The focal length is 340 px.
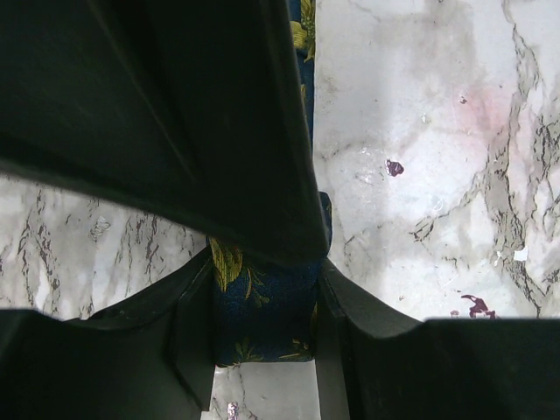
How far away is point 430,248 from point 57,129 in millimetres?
156

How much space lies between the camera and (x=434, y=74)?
170 millimetres

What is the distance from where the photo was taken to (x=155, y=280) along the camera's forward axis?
0.158 meters

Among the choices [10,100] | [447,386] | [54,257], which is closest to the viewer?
[447,386]

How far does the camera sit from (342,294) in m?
0.093

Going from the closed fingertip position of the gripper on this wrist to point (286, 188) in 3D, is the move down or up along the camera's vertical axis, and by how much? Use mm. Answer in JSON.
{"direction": "up", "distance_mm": 24}

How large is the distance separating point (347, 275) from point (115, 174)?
0.395 ft

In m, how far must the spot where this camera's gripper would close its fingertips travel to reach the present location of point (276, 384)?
0.061

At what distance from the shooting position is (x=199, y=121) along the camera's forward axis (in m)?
0.062

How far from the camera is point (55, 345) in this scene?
1.55 inches

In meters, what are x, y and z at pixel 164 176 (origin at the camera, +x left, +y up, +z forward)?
(0.023, 0.008, 0.068)

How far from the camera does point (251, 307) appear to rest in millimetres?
113

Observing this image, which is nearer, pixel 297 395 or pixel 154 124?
pixel 154 124

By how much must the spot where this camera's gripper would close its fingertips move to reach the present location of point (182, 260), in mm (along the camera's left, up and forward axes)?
(40, -3, 10)

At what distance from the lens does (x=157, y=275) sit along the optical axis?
0.158 m

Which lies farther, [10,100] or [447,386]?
[10,100]

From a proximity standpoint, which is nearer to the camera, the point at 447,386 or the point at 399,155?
the point at 447,386

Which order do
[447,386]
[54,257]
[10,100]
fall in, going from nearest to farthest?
1. [447,386]
2. [10,100]
3. [54,257]

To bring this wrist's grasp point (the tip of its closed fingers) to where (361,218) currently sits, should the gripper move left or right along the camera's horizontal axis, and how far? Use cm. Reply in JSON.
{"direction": "right", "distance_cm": 4.4}

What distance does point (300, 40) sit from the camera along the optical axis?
0.111 meters

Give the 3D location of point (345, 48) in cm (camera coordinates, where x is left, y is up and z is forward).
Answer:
(-3.1, 8.2, 16.8)

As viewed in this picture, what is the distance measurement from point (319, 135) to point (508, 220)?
10.3 cm

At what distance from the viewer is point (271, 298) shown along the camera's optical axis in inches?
4.45

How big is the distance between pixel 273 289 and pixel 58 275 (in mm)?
109

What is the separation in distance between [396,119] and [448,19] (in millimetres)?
59

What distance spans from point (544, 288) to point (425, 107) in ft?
0.351

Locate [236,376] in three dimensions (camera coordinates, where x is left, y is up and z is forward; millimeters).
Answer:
(21, -75, 158)
